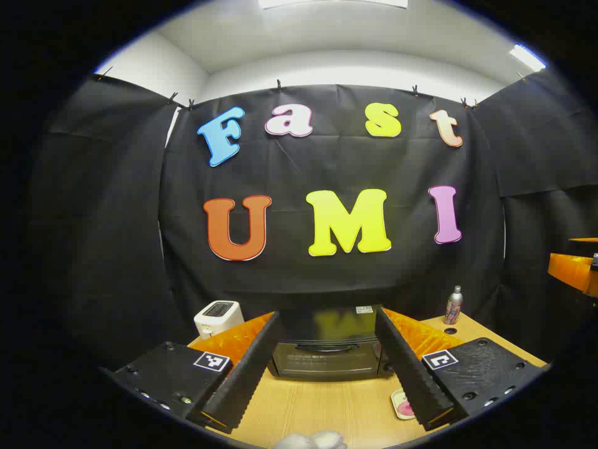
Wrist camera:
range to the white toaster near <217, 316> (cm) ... 53.4
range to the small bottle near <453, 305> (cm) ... 48.2
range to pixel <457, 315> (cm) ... 47.3
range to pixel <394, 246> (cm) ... 72.5
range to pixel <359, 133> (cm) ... 78.2
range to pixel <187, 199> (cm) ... 78.3
